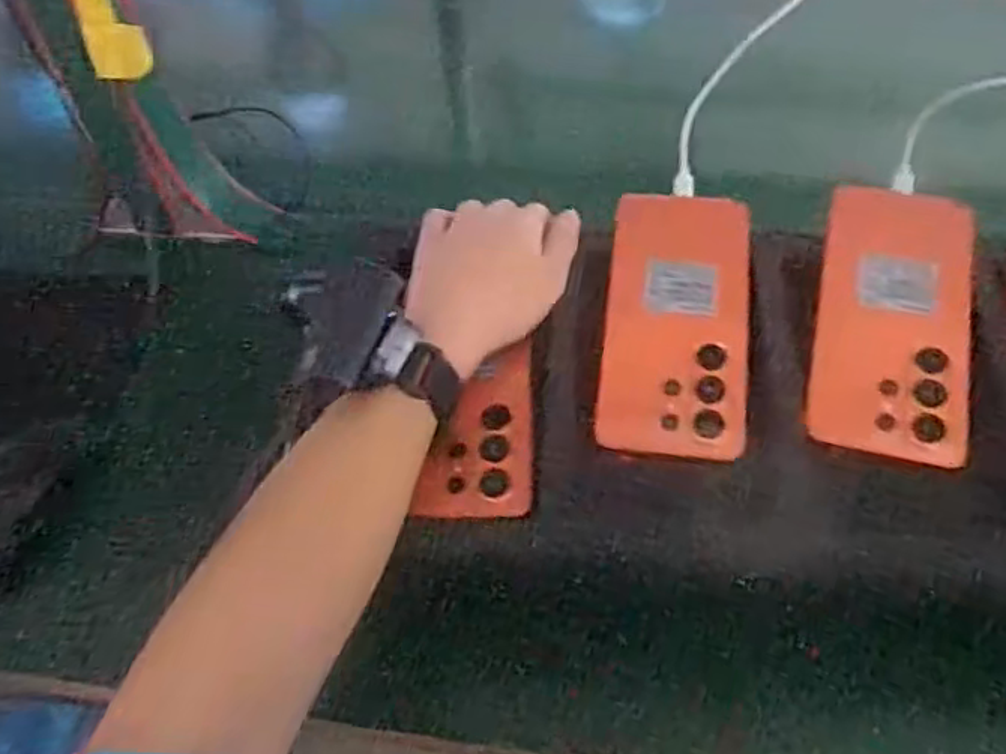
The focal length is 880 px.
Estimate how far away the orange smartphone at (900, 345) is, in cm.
48.0
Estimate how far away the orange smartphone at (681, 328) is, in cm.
49.7
